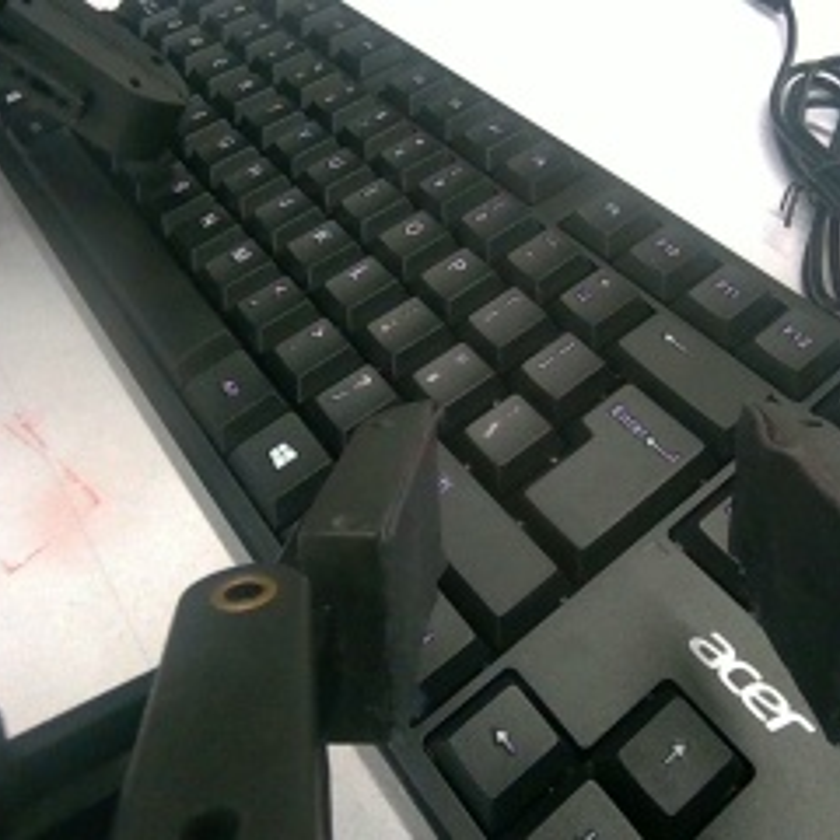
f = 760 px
[request] How long is the key located at (638, 463)?
[reply] Physically, the key located at (638, 463) is about 35 mm in length.
[request] please estimate depth for the faint red square
[reply] Seen from the camera, the faint red square lies at a depth of 180 mm.
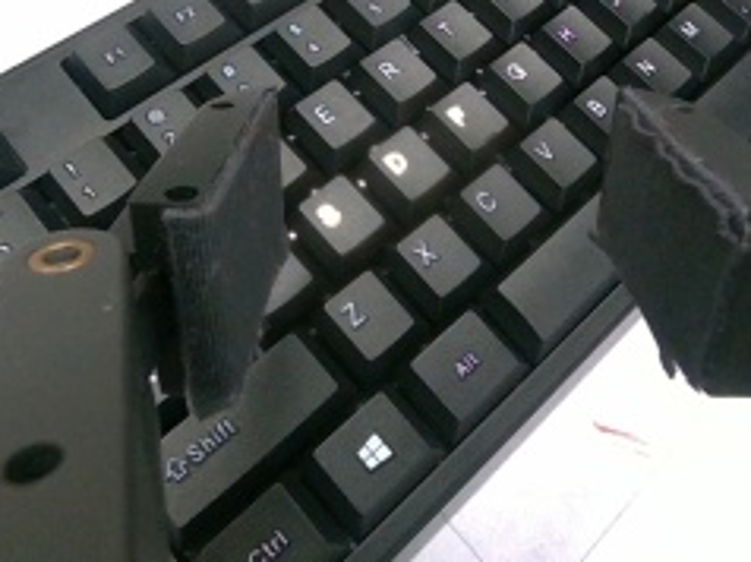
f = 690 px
[request] please estimate depth for the key located at (377, 456)
[reply] Seen from the camera, the key located at (377, 456) lies at a depth of 123 mm.
